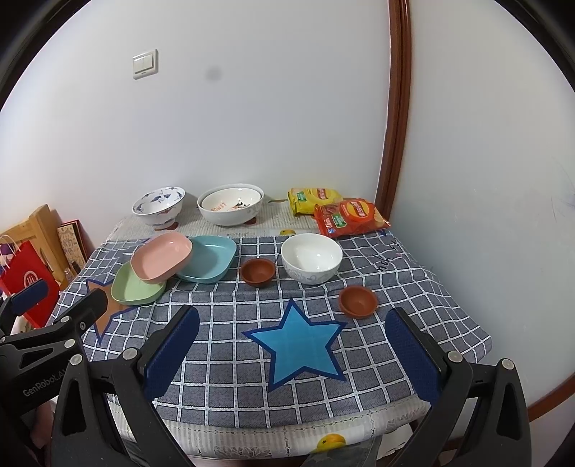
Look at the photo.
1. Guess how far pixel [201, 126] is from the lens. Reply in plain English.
Around 22.4 in.
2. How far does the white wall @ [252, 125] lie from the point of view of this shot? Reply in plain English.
About 23.5 in.
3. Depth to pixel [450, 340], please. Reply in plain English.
About 12.0 in.
